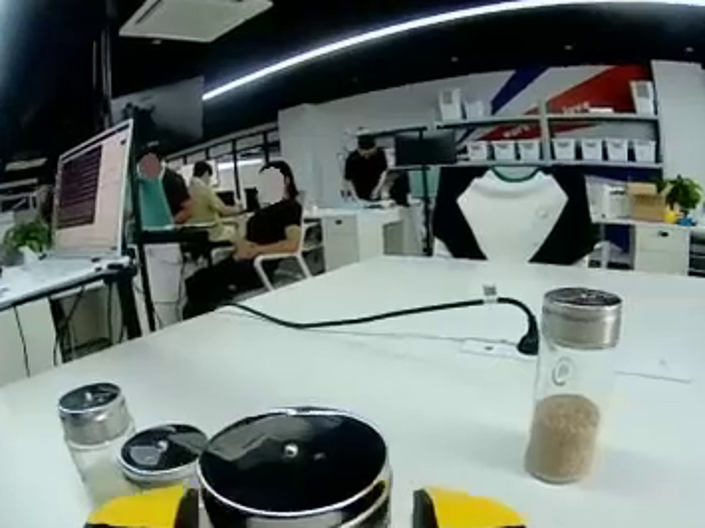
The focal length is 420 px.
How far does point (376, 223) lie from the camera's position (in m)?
3.70

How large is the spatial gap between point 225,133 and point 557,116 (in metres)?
4.47

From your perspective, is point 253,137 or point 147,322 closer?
point 147,322

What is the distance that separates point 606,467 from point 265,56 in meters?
4.80

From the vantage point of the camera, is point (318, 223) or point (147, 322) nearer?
point (147, 322)

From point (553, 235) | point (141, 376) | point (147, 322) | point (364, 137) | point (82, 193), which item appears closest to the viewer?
point (141, 376)

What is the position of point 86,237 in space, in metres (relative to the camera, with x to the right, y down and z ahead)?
(-0.496, -0.061, 0.674)

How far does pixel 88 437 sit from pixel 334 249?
3.46m

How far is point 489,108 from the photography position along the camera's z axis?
16.227 feet

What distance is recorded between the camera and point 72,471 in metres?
0.25

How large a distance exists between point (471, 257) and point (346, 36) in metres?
3.45

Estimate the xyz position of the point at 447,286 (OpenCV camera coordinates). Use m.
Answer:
(0.187, 0.042, 0.806)

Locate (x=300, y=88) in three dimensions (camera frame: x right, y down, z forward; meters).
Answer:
(-0.675, -2.517, 5.571)

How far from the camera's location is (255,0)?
2699 millimetres

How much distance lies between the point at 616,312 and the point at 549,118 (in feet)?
16.30

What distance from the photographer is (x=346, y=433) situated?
11.2 centimetres

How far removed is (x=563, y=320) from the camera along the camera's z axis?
0.22m

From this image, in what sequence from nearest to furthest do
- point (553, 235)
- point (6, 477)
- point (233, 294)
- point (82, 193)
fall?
1. point (6, 477)
2. point (82, 193)
3. point (553, 235)
4. point (233, 294)

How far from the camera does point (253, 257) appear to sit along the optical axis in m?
2.10

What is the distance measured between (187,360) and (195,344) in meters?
0.07

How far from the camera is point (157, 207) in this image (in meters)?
1.75

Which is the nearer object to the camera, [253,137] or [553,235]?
[553,235]

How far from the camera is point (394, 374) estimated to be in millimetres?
428
